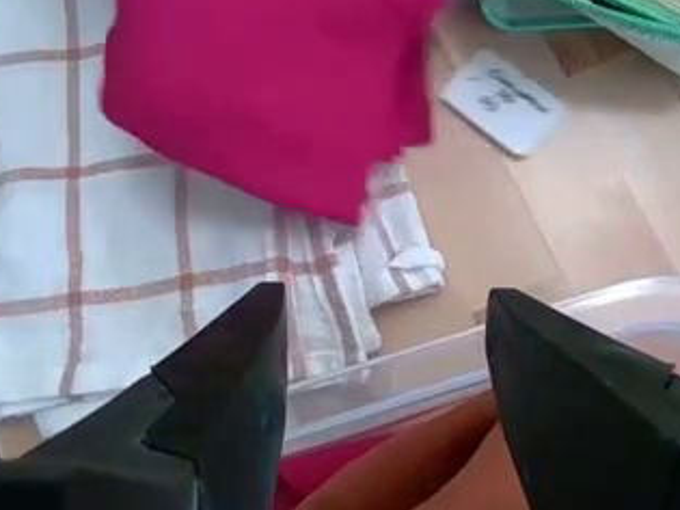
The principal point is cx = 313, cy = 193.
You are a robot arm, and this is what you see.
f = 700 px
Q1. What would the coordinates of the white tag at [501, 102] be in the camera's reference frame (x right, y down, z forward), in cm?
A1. (8.4, -4.3, 32.8)

